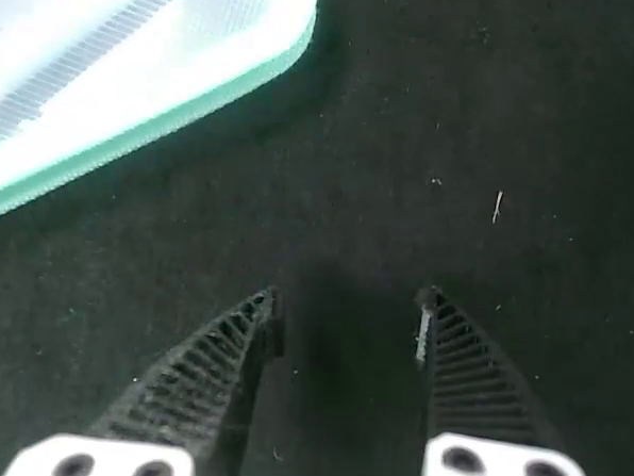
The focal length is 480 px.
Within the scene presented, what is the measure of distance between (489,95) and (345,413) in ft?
0.349

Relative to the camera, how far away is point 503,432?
82mm

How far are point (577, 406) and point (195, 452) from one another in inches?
4.48

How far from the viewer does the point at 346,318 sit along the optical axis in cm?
14.5

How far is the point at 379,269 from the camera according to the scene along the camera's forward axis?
0.146 meters

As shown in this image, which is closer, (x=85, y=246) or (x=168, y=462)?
(x=168, y=462)

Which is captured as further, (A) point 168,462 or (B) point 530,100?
(B) point 530,100

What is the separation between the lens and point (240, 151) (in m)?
0.149

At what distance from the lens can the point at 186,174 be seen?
0.487ft

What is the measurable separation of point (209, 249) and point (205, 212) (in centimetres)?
1.1

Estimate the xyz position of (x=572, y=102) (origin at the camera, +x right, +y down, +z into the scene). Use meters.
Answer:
(0.079, -0.042, 0.149)

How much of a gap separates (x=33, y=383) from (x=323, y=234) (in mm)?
97

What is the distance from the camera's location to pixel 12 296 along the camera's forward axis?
5.78 inches

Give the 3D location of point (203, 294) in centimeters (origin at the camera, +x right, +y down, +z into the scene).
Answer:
(-3.4, 1.7, 14.6)

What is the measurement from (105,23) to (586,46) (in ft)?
0.492

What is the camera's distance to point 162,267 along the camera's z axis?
0.482 feet

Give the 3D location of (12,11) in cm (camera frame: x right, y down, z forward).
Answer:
(-9.5, -7.1, 15.0)

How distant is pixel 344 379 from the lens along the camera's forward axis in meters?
0.144

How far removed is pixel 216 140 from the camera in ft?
0.489

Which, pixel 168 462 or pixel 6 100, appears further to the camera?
pixel 6 100

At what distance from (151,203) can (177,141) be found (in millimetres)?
21
